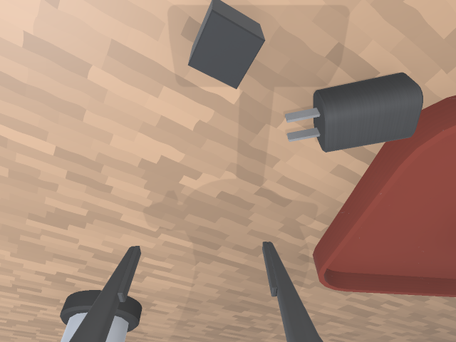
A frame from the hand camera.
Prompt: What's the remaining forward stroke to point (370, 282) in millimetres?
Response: Around 92 millimeters to go.

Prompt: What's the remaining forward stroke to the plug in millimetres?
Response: Around 27 millimeters to go.

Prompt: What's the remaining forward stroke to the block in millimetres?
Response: Around 23 millimeters to go.

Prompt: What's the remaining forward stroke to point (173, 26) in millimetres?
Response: Around 46 millimeters to go.

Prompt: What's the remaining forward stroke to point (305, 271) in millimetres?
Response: Around 105 millimeters to go.

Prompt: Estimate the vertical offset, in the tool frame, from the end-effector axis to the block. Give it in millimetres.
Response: Looks like 85 millimeters up.

